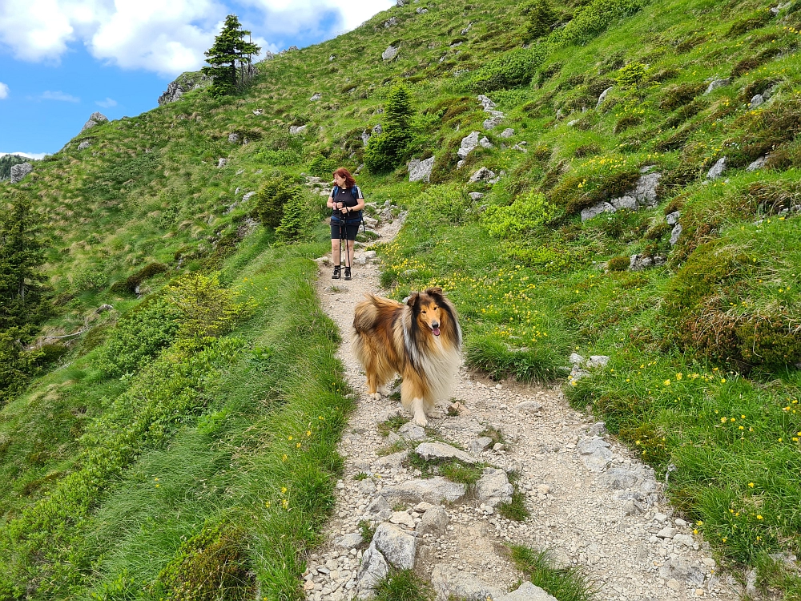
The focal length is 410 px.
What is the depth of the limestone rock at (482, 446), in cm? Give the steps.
Opposite edges: (470, 448), (492, 440)
True size ≈ 31.0 cm
Apparent size = sqrt((492 - 470)^2 + (448 - 440)^2) = 23 px
Depth = focal length * true size / apparent size = 410 * 31.0 / 23 = 552.6 cm
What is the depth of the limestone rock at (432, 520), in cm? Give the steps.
Opposite edges: (418, 523), (447, 523)
True size ≈ 28.6 cm
Apparent size = 447 - 418 = 29 px
Depth = focal length * true size / apparent size = 410 * 28.6 / 29 = 404.3 cm
